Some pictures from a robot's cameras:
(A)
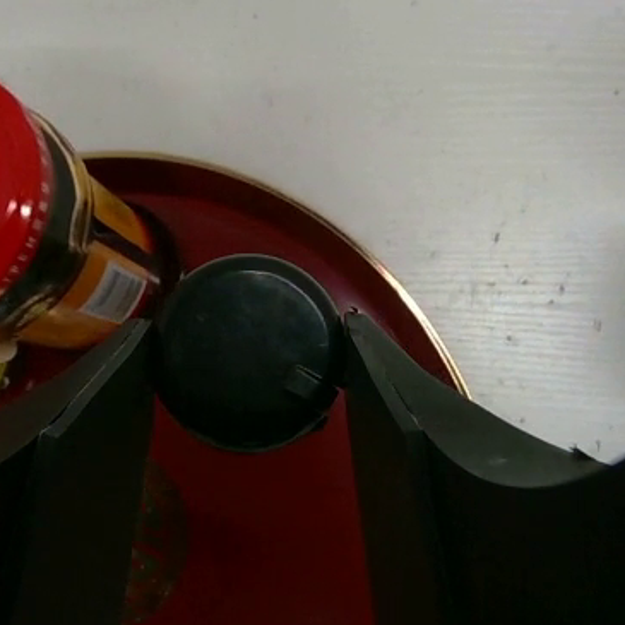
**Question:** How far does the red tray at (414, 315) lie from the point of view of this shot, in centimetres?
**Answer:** Approx. 24.2 cm.

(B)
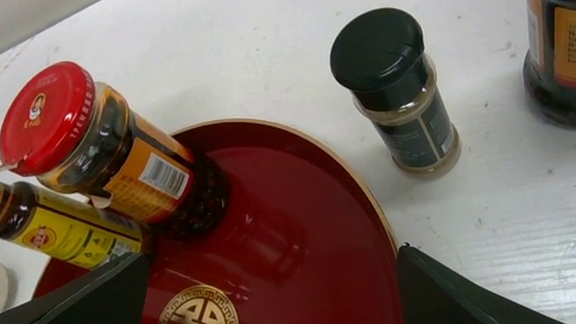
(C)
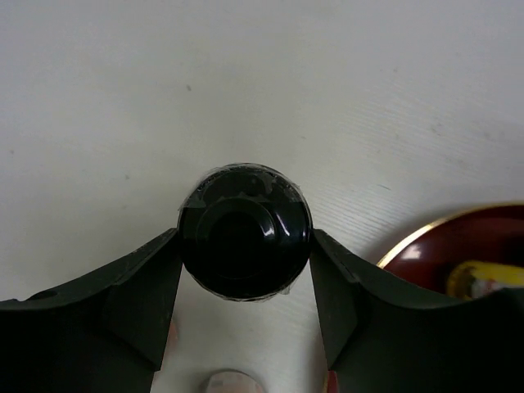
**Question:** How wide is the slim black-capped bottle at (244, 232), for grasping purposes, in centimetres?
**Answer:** Approx. 5.4 cm.

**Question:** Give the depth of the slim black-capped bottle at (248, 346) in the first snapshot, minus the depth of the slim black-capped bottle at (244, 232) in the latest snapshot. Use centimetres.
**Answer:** 2.1 cm.

